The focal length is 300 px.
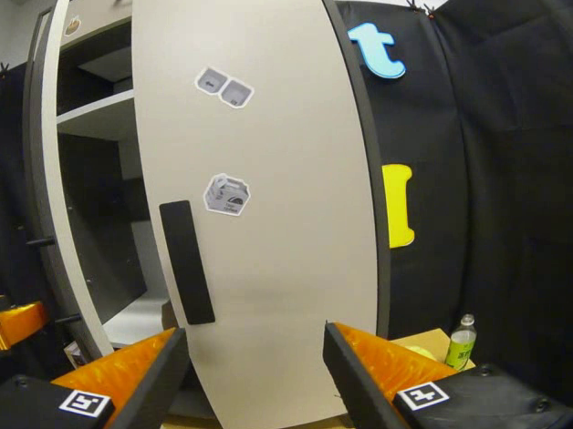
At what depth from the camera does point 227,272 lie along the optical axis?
0.319 meters

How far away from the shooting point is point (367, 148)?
0.332 meters

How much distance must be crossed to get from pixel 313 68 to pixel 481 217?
949mm

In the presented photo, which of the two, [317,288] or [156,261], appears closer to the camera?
[317,288]

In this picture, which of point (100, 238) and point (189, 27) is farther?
point (100, 238)

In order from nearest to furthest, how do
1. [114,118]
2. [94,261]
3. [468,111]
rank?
[114,118] < [94,261] < [468,111]

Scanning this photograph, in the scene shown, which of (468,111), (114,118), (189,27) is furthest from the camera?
(468,111)

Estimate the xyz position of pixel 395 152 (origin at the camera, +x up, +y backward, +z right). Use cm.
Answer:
(23.5, -94.3, 38.1)

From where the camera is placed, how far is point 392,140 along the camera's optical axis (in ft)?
3.072

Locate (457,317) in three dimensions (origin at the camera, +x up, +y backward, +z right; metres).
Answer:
(-0.508, -1.051, 0.759)

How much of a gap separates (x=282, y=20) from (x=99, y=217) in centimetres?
54.9

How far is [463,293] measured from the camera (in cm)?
102.4

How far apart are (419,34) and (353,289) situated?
1.176 meters

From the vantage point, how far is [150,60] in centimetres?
26.9

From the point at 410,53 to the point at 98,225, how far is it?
1206mm

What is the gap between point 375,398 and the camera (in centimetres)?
7.3

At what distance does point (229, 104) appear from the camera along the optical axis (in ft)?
0.964

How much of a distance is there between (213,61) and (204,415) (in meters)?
0.661

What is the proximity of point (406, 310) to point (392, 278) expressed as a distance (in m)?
0.184

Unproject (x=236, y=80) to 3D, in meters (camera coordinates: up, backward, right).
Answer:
(0.169, -0.292, -0.052)

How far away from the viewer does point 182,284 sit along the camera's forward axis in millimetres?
301

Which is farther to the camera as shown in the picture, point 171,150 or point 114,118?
point 114,118

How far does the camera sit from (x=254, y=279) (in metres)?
0.326
